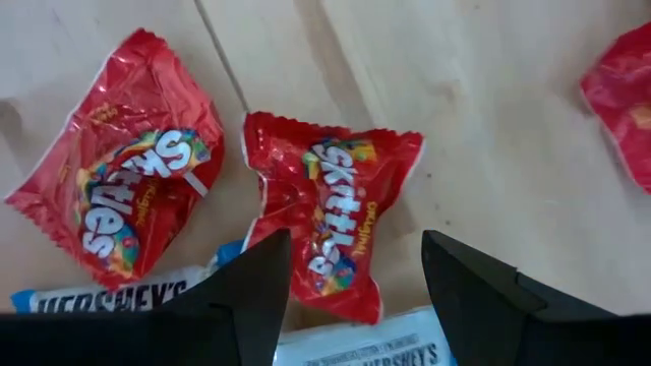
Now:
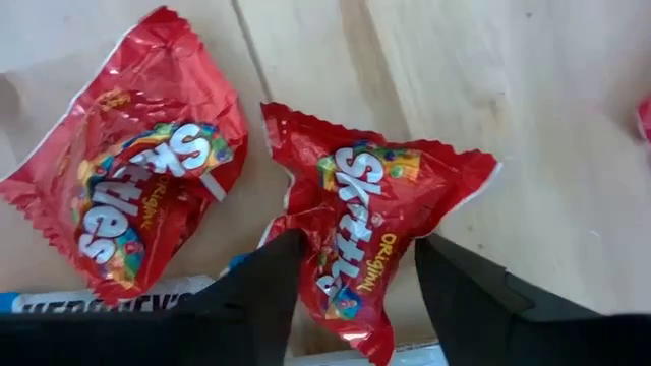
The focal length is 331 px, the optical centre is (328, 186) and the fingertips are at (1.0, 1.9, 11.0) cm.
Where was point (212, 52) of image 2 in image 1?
[187, 65]
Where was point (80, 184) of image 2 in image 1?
[80, 189]
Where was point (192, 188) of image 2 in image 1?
[179, 187]
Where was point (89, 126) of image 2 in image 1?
[83, 139]
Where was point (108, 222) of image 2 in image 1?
[106, 220]
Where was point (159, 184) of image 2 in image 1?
[149, 185]
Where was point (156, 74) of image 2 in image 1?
[139, 89]
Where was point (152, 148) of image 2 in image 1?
[140, 154]
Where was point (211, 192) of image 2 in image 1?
[195, 189]
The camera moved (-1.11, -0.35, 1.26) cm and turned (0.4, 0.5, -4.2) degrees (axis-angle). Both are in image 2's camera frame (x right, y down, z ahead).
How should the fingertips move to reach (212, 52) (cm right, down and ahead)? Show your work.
Same point in image 1: (187, 65)
Lens distortion: small
Corrected for the turn = (187, 65) rotated by (-0.4, -0.5, 4.2) degrees = (193, 57)
Parallax in x = 193 - 212 = -19 px
Pixels from centre = 193 - 328 = -135 px
Depth = (focal length * move right - pixels from centre * move ahead) / parallax = (331 * (-1.11) - (-135) * 1.26) / (-19) = (-367.41 - (-170.1)) / (-19) = -197.31 / (-19) = 10.4 cm
Right of the camera = (x - centre x) * depth / focal length = (212 - 328) * 10.4 / 331 = -3.6 cm
Down from the camera = (y - centre y) * depth / focal length = (52 - 186) * 10.4 / 331 = -4.2 cm
Offset = (right, down, depth) - fingertips = (-3.6, -4.2, 10.4) - (1.0, 1.9, 11.0) = (-4.6, -6.1, -0.6) cm
If I closed now, would that point be between the fingertips? no
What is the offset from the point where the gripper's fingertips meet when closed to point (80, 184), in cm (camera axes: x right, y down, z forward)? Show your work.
Same point in image 1: (80, 189)
Lens distortion: small, but there's too little parallax to triangulate reliably
Depth ≈ 9.1 cm
Right of the camera = (x - centre x) * depth / focal length = (80 - 328) * 9.1 / 331 = -6.8 cm
Down from the camera = (y - centre y) * depth / focal length = (184 - 186) * 9.1 / 331 = -0.1 cm
Offset = (right, down, depth) - fingertips = (-6.8, -0.1, 9.1) - (1.0, 1.9, 11.0) = (-7.8, -2.0, -1.9) cm
If I closed now, would that point be between the fingertips? no
